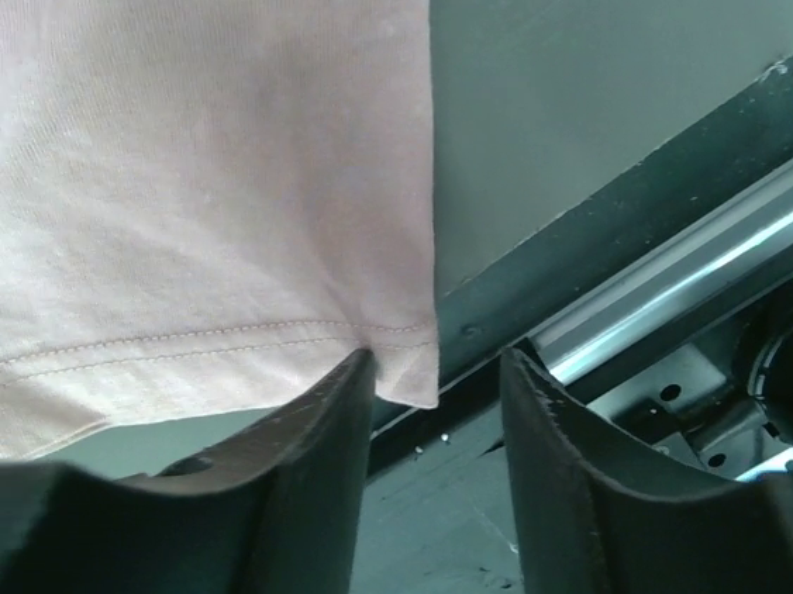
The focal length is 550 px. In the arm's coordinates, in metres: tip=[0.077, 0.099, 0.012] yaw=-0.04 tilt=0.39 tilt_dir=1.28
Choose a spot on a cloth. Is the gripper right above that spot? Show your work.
Cloth: at (217, 102)
Going straight down, the gripper lands at: (436, 353)
Offset right in the image: about -0.046 m
Offset up in the image: about 0.067 m
Image right, in the arm's axes = (cos(yaw), sin(yaw)) = (cos(-0.04), sin(-0.04)) = (0.999, -0.040)
Image up, in the arm's axes = (-sin(yaw), cos(yaw)) = (0.040, 0.999)
Move = offset right * image right + offset up * image up = -0.046 * (0.999, -0.040) + 0.067 * (0.040, 0.999) = (-0.043, 0.069) m
New position = tip + move = (0.077, 0.099) + (-0.043, 0.069) = (0.034, 0.168) m
Distance to move = sqrt((-0.043)^2 + 0.069^2) = 0.081 m
Lined up (within 0.02 m)? 0.081 >= 0.02, so no
